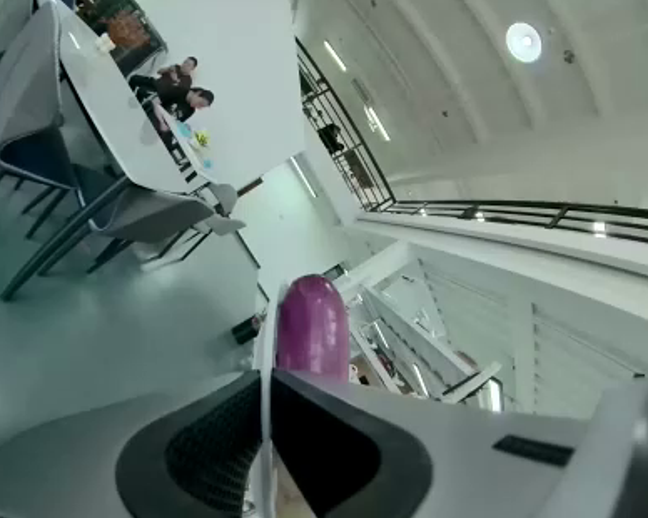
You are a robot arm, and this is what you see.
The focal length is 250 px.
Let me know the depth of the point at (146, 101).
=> approximately 182 cm
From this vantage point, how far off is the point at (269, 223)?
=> approximately 624 cm
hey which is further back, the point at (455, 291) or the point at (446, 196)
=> the point at (446, 196)
